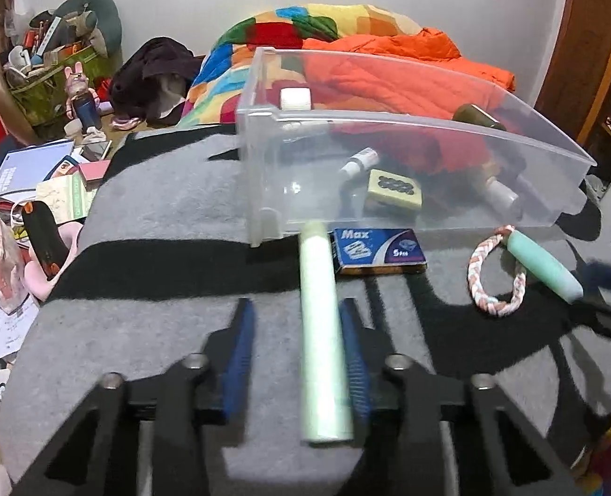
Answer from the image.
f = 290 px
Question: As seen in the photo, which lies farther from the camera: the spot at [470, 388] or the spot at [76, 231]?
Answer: the spot at [76, 231]

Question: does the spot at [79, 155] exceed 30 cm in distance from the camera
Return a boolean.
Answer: true

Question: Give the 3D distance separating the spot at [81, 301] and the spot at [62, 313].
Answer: 1.5 cm

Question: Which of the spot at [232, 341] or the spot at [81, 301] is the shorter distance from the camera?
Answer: the spot at [232, 341]

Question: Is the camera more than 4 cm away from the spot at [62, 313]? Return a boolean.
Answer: true

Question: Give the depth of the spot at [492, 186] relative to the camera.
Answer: 14.4 cm

